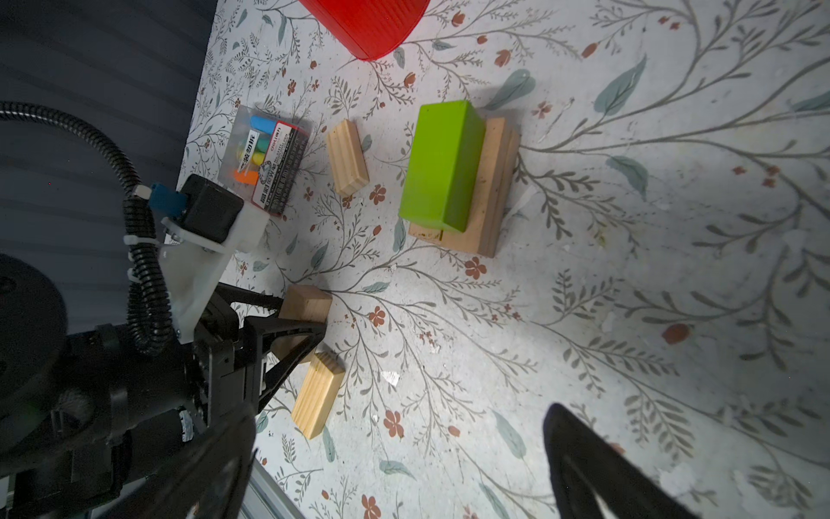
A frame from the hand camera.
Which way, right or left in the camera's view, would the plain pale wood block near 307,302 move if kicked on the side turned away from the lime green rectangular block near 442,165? right
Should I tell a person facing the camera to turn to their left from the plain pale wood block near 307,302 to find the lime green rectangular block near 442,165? yes
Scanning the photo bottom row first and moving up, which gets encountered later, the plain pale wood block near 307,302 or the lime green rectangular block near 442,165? the lime green rectangular block
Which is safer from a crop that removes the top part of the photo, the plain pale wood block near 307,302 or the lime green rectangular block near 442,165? the plain pale wood block
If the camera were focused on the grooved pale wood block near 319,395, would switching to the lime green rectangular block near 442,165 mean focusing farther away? no
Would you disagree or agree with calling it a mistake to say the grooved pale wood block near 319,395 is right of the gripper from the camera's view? agree
